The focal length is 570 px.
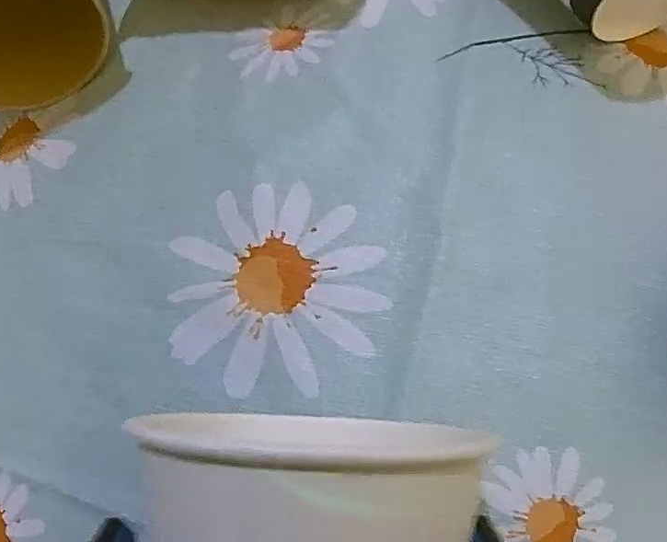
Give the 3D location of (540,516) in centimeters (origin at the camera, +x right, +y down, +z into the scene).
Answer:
(5.5, 6.1, 12.9)

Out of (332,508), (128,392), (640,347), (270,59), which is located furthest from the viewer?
(270,59)

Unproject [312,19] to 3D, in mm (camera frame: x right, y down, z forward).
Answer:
(-6, -93, 194)

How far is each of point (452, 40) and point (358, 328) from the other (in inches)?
4.15

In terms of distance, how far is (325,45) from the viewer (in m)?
0.189

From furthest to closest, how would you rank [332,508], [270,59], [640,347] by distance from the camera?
[270,59], [640,347], [332,508]

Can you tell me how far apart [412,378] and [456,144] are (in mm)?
72

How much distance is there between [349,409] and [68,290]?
0.338ft

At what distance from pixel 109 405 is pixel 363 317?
0.082 m

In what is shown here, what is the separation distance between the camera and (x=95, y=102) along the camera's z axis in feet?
0.662

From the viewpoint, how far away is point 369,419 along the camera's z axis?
0.145 metres

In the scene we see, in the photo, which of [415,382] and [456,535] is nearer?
[456,535]

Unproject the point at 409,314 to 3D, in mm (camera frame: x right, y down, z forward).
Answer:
(21, 11, 153)

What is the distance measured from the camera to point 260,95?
0.611 feet

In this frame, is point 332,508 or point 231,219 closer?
point 332,508

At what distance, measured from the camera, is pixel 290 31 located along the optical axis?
7.63 inches

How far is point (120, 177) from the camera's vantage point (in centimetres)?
18.7

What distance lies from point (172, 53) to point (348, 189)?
0.095 metres

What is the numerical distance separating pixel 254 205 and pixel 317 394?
0.061m

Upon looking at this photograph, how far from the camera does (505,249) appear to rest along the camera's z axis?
0.506 ft

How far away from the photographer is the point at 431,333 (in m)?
0.150

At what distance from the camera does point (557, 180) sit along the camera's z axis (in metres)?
0.158
